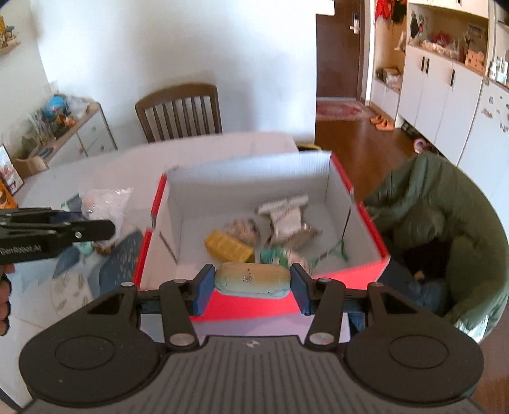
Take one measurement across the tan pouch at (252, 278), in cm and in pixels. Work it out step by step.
True span ≈ 2.1 cm
Edges: (251, 298), (254, 263)
Span in the image = √((254 - 251)² + (298 - 263)²) = 35 px
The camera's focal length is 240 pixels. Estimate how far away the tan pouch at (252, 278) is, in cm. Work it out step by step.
Depth = focal length · true span / span in the image = 240 · 2.1 / 35 = 14.4 cm
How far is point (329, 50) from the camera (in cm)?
225.2
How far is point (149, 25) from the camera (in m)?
0.861
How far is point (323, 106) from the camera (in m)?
2.553
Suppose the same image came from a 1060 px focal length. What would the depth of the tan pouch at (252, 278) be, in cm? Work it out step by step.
Depth = focal length · true span / span in the image = 1060 · 2.1 / 35 = 63.6 cm
